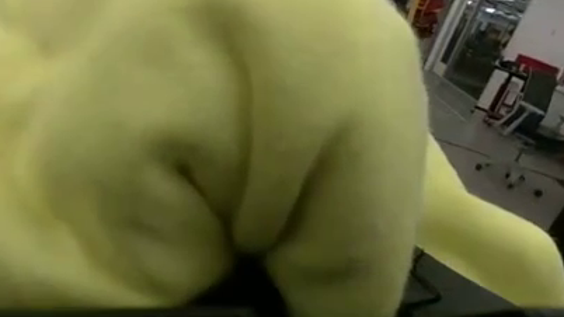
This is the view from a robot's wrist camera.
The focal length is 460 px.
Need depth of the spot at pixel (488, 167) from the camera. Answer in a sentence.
The spot at pixel (488, 167) lies at roughly 4807 millimetres from the camera.

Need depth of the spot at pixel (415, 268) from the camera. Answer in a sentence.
The spot at pixel (415, 268) lies at roughly 71 millimetres from the camera.

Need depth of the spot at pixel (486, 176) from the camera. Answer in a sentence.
The spot at pixel (486, 176) lies at roughly 4565 millimetres from the camera.

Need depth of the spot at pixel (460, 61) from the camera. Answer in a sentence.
The spot at pixel (460, 61) lies at roughly 5443 millimetres from the camera.

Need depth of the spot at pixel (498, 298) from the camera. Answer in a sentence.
The spot at pixel (498, 298) lies at roughly 64 millimetres from the camera.

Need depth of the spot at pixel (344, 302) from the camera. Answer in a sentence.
The spot at pixel (344, 302) lies at roughly 58 millimetres from the camera.

